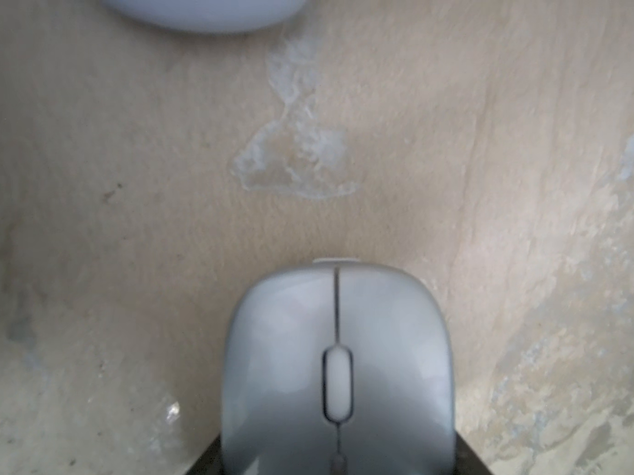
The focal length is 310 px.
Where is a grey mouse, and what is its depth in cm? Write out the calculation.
Pixel: (339, 436)
Opposite edges: (222, 405), (453, 405)
Size in pixels = 453 - 222 = 231 px
Real size ≈ 5.2 cm
Distance = focal length × real size / size in pixels = 310 × 5.2 / 231 = 7.0 cm
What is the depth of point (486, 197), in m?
0.089
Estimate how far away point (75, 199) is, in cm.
6.6
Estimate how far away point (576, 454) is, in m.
0.129
